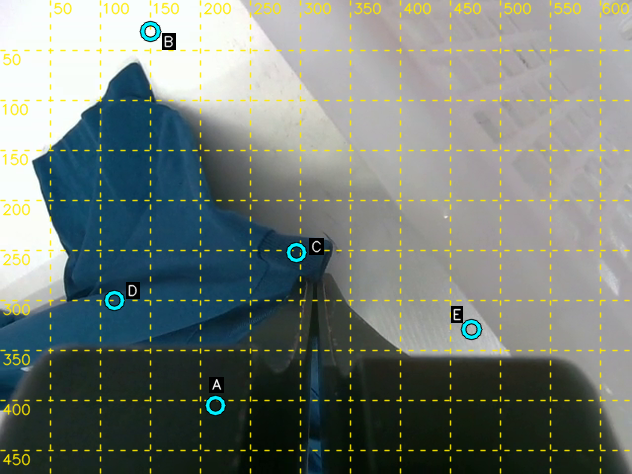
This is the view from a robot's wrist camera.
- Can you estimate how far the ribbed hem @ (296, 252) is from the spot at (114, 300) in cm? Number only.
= 14.8
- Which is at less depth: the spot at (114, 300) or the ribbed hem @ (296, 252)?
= ribbed hem @ (296, 252)
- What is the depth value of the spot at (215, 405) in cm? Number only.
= 3.1
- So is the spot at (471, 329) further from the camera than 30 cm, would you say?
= no
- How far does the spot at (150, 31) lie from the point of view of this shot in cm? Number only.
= 21.7
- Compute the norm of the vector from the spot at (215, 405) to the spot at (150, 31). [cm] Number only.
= 24.4
